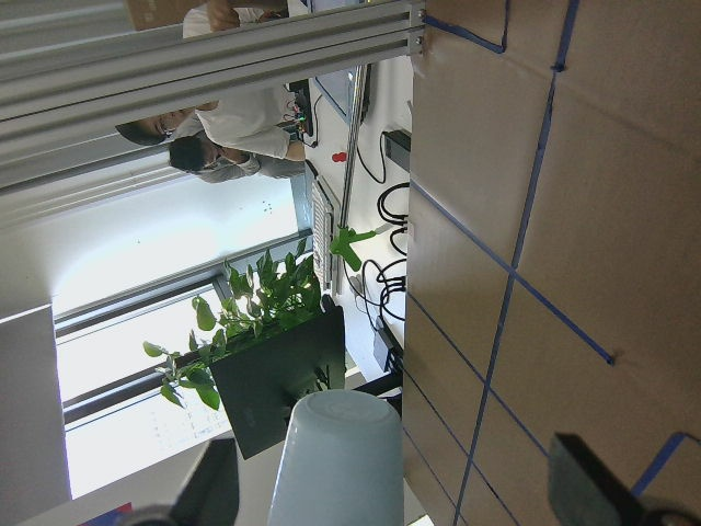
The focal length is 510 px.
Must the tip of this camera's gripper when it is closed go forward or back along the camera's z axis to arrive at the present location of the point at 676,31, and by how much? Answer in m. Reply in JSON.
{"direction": "forward", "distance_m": 0.194}

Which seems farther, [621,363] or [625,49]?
[621,363]

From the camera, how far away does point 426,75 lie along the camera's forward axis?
64.8 cm

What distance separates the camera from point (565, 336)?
0.577 metres

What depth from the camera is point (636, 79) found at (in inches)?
15.50

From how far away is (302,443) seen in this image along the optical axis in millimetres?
273

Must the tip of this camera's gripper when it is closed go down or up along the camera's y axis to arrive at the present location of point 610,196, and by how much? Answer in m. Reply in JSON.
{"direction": "up", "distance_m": 0.117}

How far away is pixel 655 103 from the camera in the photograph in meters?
0.387

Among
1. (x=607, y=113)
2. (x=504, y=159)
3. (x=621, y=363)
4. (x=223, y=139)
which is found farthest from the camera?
(x=223, y=139)

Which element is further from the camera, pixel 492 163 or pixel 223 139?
pixel 223 139

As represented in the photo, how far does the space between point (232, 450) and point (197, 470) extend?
0.056 feet

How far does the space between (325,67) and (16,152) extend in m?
0.325

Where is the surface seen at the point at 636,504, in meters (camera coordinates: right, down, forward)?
(0.063, 0.054, 0.112)

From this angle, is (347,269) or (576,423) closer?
(576,423)

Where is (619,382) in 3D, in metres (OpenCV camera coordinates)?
(0.275, 0.124, 0.525)

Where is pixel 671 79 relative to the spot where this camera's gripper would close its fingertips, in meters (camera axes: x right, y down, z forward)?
(0.221, -0.191, 0.209)

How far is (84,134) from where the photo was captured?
499 mm

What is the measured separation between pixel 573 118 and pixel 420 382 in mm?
696

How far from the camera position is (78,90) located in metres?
0.475

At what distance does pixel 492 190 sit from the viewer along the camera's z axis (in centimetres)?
60.7

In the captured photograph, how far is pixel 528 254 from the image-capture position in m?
0.588

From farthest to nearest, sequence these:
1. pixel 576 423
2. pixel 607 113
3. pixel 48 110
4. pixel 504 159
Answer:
pixel 576 423
pixel 504 159
pixel 48 110
pixel 607 113

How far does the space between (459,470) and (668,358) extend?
2.144 ft

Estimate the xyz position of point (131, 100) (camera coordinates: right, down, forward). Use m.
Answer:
(-0.218, -0.161, 0.502)

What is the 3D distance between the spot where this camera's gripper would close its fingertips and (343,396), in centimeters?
14.7

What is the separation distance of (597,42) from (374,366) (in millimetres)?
1231
